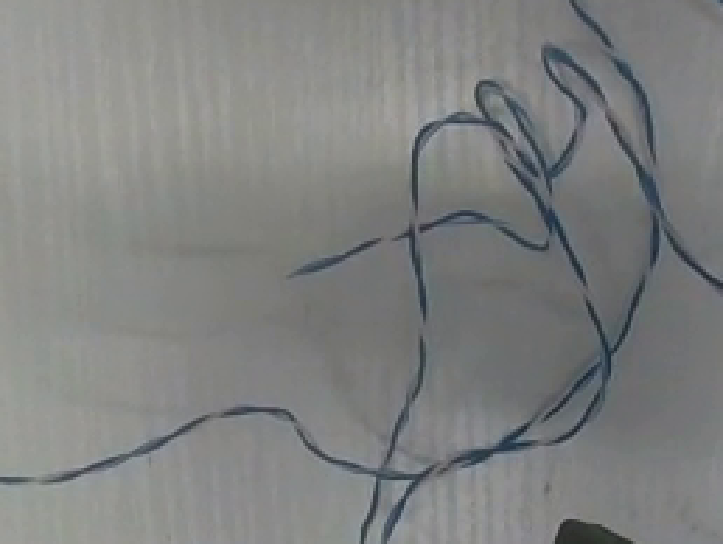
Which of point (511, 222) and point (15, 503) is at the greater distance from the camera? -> Point (15, 503).
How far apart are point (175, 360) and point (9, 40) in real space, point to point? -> About 7.2 centimetres.
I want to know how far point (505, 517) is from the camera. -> About 21.2 centimetres.
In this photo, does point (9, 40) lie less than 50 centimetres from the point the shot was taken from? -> Yes.
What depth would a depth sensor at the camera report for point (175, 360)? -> About 22.3 centimetres.
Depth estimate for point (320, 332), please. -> About 21.5 centimetres.
